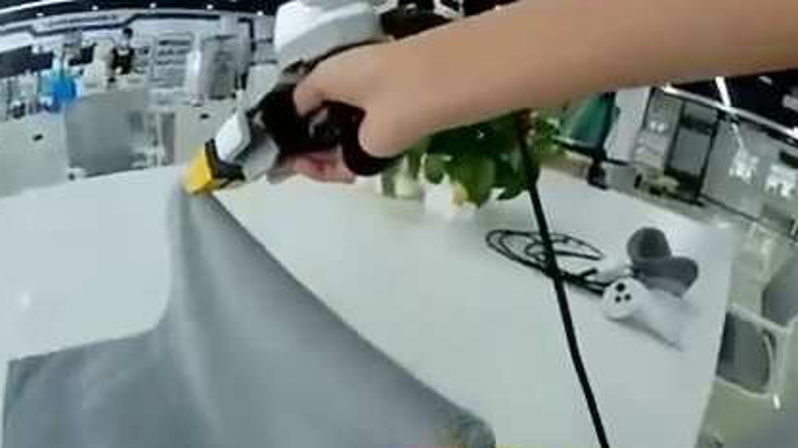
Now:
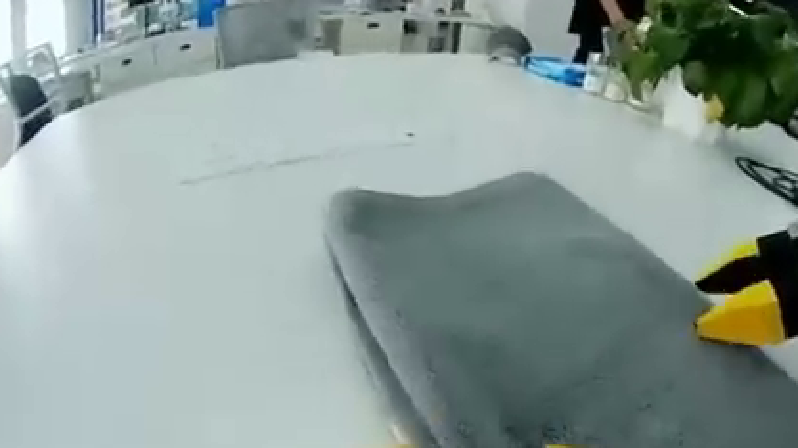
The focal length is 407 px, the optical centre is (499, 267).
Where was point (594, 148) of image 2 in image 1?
[326, 254]
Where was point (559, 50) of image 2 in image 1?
hidden
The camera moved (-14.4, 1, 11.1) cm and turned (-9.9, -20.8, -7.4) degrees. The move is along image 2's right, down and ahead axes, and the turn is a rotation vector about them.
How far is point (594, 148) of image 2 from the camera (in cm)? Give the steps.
Same point in image 1: (326, 254)
Lens distortion: too large to triangulate
Estimated depth ≈ 47.1 cm
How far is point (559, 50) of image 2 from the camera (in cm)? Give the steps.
Same point in image 1: hidden, so can't triangulate
Estimated depth ≈ 297.1 cm
